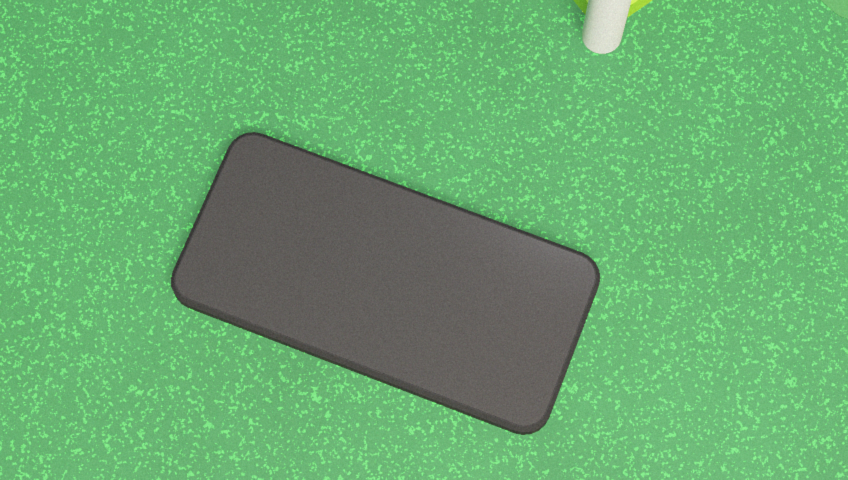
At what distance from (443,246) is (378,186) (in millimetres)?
33

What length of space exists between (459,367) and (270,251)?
0.08 m

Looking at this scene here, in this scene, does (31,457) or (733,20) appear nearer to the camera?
(31,457)

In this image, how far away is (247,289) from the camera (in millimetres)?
659

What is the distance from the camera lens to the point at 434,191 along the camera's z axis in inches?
26.69

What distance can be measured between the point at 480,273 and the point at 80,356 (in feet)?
0.48

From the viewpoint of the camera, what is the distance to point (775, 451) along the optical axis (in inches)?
25.59

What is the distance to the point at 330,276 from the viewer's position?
0.66m

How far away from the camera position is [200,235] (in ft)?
2.18

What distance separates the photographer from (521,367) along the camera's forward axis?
0.65 m

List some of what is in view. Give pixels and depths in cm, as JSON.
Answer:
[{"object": "phone", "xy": [387, 282], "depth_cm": 65.9}]

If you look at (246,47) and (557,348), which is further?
(246,47)

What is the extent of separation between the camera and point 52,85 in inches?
27.17

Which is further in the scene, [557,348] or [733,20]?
[733,20]

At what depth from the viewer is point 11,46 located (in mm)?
695

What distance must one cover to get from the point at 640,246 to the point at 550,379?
6.2 centimetres

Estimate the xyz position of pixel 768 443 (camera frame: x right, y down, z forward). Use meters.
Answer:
(0.121, 0.072, 0.651)

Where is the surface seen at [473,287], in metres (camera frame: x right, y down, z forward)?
(0.018, 0.017, 0.659)
